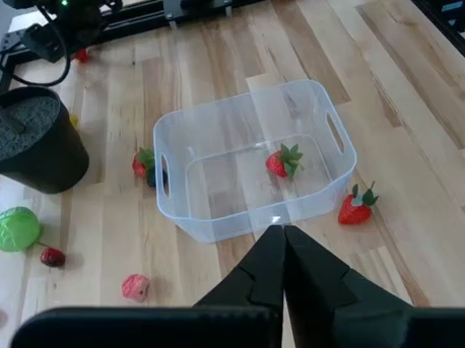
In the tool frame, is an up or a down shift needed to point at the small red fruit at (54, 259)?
Down
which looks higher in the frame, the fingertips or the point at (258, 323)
The fingertips
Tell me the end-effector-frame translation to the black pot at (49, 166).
25.8 centimeters left, 5.5 centimeters down, 27.2 centimeters forward
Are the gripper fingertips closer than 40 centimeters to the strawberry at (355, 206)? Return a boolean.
True
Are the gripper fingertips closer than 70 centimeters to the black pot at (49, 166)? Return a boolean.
True
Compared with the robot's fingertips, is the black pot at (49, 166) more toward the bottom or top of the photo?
Top
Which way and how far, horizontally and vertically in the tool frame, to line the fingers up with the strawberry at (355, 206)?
9.2 centimeters right, 8.4 centimeters down
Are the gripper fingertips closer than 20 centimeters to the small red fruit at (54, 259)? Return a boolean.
False
